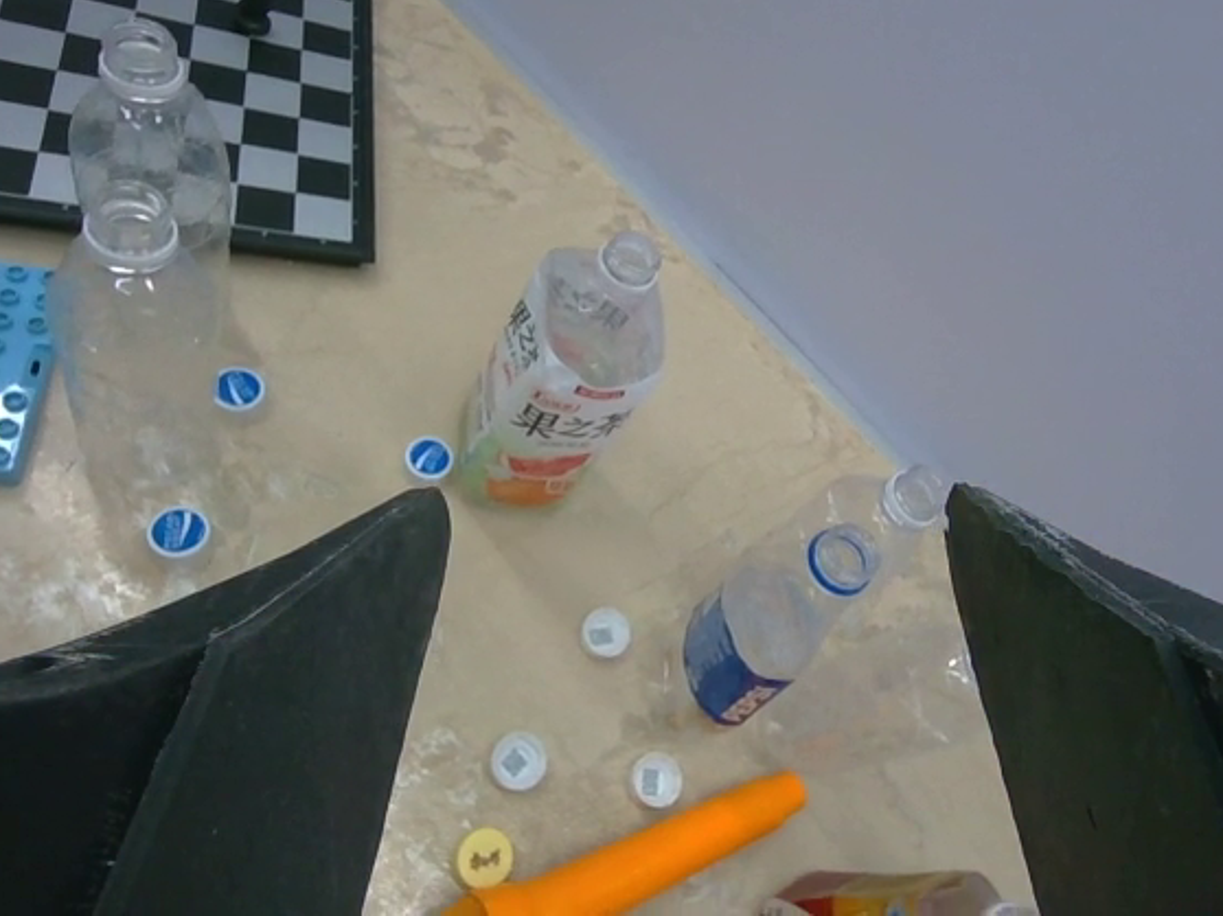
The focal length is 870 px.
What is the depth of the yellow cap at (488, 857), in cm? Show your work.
Real size ≈ 2.9 cm
Opposite edges: (456, 857), (513, 857)
Apparent size = 513 − 456 = 57 px
Distance from the camera = focal length × real size ÷ apparent size = 870 × 2.9 ÷ 57 = 44.3 cm
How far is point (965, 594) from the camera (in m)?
0.139
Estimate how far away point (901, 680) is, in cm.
48.3
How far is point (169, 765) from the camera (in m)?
0.072
